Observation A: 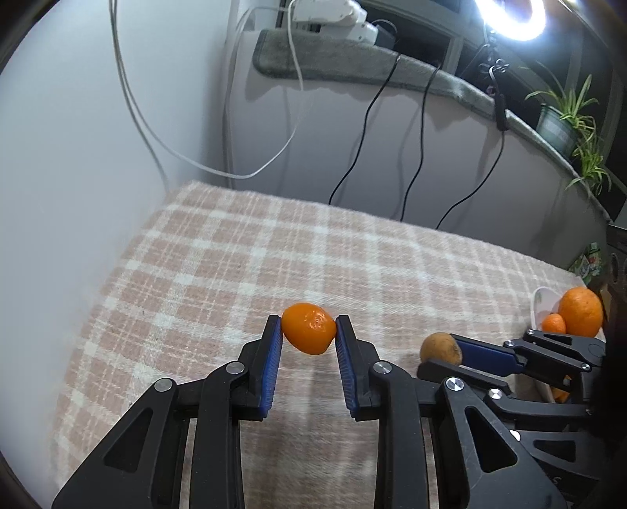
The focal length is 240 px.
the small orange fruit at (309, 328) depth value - 111 mm
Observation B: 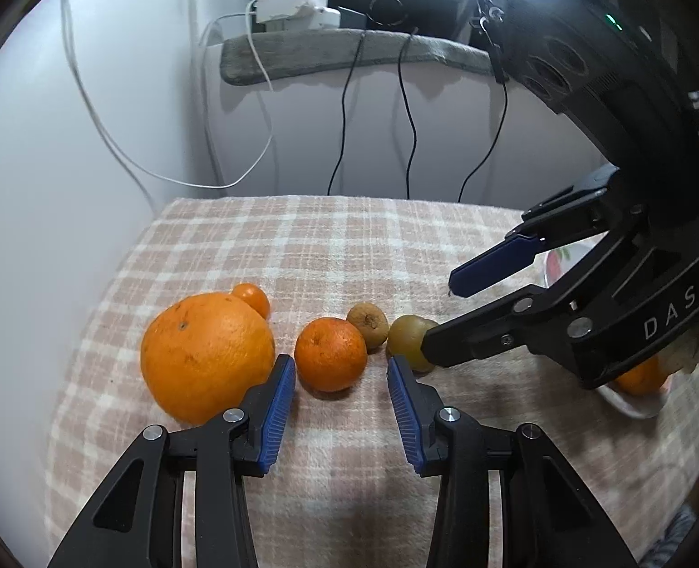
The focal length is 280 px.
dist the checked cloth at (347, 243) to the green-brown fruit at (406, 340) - 113 mm
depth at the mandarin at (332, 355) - 132 mm
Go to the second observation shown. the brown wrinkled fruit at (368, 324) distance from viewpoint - 159 mm
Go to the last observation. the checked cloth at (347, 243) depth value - 235 mm
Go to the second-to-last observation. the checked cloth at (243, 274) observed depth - 179 mm
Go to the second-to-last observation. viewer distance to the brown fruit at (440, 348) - 120 mm
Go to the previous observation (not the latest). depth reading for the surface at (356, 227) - 237 mm
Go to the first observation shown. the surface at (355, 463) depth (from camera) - 99 mm
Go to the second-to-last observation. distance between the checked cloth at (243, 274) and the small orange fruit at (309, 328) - 87 mm
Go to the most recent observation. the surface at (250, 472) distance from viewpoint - 62 mm
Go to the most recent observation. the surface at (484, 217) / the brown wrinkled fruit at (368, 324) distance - 211 mm
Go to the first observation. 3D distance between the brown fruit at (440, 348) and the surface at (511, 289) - 205 mm
